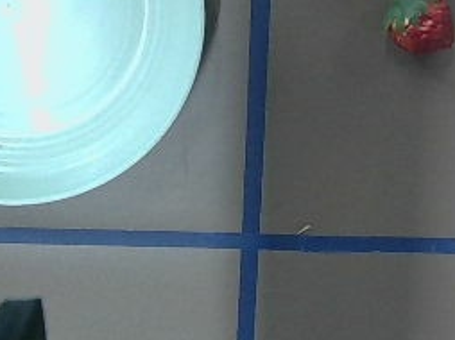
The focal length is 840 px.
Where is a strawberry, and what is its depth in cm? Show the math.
Position in the image: (420, 18)
Edge pixels: (385, 26), (451, 15)
Apparent span = √((451 - 385)² + (26 - 15)²) = 67 px
Actual span ≈ 3.1 cm
Depth = focal length × actual span / apparent span = 840 × 3.1 / 67 = 38.9 cm
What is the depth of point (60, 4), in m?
0.419
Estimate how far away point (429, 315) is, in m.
0.482
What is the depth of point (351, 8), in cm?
42.5
